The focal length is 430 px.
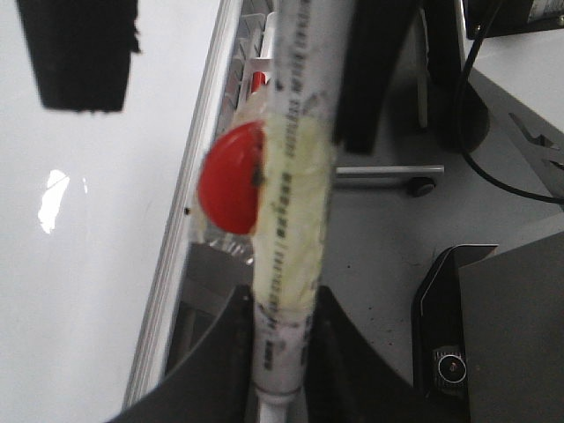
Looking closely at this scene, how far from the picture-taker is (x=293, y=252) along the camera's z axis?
0.082 metres

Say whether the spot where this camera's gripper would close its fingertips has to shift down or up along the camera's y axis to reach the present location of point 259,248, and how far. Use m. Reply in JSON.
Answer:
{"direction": "up", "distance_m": 0.022}

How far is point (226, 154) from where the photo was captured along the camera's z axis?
0.282 ft

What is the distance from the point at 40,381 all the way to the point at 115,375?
0.126ft

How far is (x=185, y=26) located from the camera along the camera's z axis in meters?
0.347

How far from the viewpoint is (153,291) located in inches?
10.77

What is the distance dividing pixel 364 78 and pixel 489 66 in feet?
1.248

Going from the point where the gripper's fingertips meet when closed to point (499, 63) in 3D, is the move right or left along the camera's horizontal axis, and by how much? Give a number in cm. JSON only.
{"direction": "right", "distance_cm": 19.5}

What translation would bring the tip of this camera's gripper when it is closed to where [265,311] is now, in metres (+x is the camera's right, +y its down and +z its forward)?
(-0.003, -0.009, -0.027)

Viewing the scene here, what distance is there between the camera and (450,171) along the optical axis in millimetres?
1149

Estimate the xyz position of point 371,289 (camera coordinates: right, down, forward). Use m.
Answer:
(0.217, 0.234, 1.064)

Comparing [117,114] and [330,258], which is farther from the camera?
[330,258]

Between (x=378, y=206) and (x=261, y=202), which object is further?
(x=378, y=206)

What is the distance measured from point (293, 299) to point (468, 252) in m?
0.952

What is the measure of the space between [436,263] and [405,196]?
0.211m

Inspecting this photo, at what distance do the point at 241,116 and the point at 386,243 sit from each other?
104.0 centimetres

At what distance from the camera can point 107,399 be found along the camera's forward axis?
0.242 meters

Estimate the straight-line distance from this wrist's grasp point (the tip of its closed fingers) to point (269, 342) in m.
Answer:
0.025

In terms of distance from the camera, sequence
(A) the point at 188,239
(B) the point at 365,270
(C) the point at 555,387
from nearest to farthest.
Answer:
(A) the point at 188,239 < (C) the point at 555,387 < (B) the point at 365,270

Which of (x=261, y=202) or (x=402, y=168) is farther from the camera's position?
(x=402, y=168)

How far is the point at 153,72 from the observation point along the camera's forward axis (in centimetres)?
31.6

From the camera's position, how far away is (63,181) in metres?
0.258

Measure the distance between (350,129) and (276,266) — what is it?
1.17 inches

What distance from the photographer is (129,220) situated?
27.6 cm

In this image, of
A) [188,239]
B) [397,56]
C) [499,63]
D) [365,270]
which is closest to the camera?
[397,56]

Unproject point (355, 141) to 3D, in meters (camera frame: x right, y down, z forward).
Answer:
(0.013, -0.009, 0.076)

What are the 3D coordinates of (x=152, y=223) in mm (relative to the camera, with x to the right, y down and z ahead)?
(-85, 19, 285)
